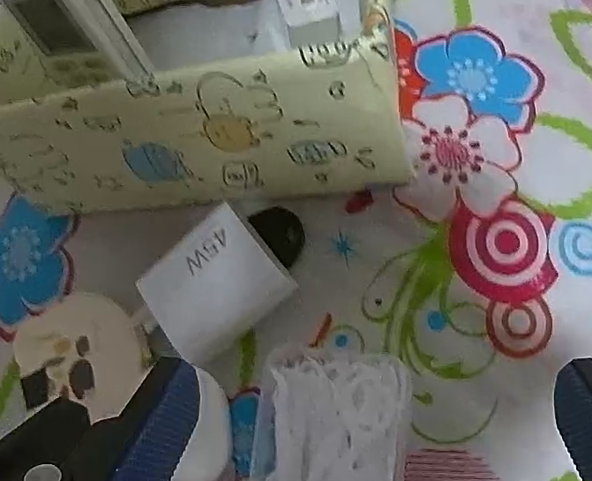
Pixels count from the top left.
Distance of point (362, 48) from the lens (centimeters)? Roughly 16.9 cm.
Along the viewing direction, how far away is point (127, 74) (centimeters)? Roughly 23.9 cm.
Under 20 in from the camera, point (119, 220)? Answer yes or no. Yes.
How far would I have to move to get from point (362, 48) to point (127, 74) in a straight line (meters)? Roughly 0.124 m.
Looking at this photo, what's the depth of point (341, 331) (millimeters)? Roughly 236 mm.
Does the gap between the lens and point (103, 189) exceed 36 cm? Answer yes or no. No.
